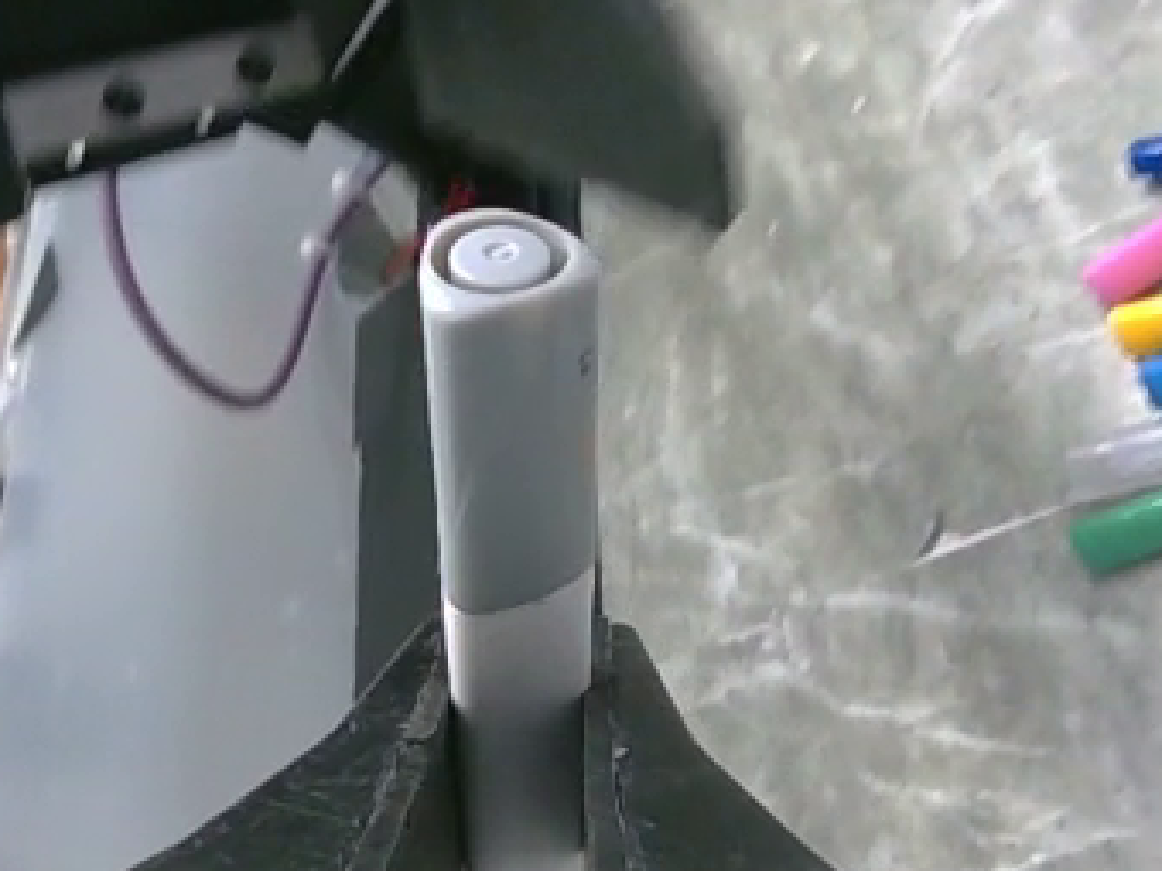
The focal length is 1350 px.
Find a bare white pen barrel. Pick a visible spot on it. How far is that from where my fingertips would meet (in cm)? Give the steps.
Where the fingertips would meet: pixel (527, 651), depth ≈ 14.9 cm
Bare white pen barrel: pixel (507, 285), depth ≈ 8.6 cm
Ahead = object depth − fingertip depth = 8.6 − 14.9 = -6.3 cm
Right of the fingertips ≈ 0.1 cm
Down from the fingertips ≈ -3.1 cm
Distance = √(ahead² + right² + down²) = √((-6.3)² + 0.1² + (-3.1)²) = 7.0 cm
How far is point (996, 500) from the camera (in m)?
0.33
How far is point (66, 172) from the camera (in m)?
0.19
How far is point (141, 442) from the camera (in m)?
0.71
